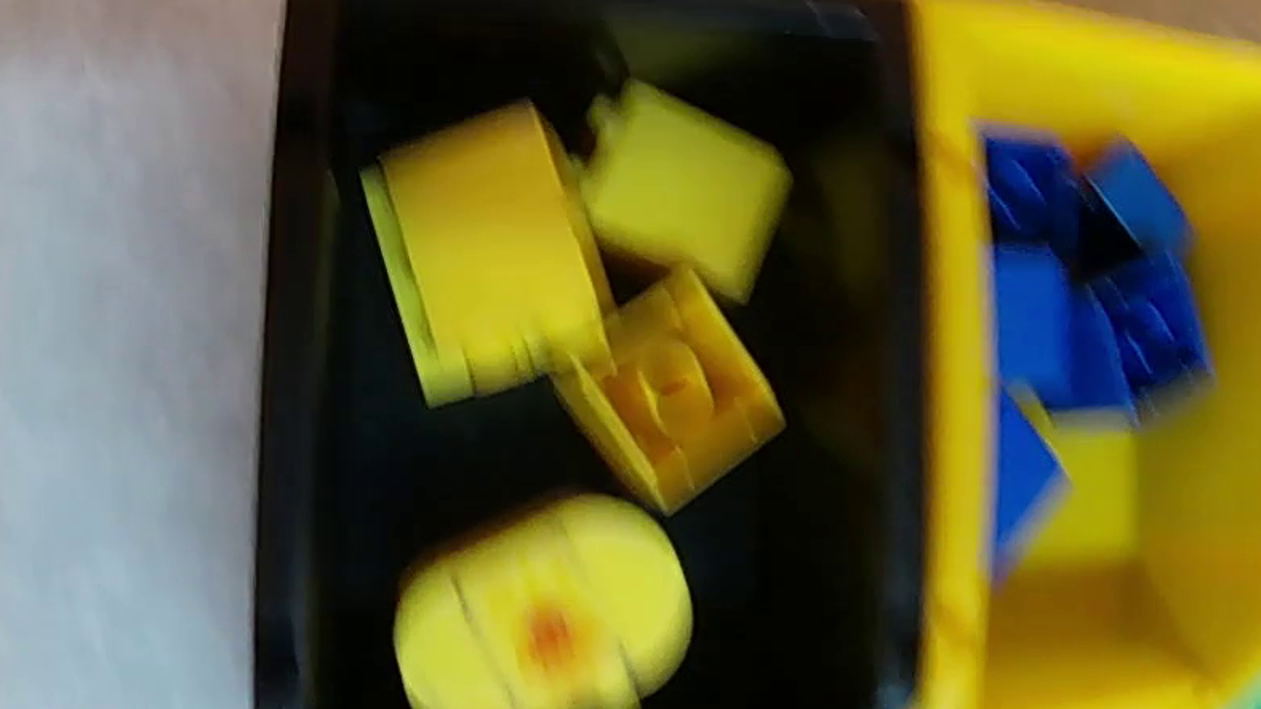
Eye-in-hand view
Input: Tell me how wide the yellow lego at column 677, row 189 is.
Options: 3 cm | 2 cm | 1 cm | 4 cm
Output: 4 cm
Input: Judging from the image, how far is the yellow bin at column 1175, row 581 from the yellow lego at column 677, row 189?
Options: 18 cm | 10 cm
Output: 18 cm
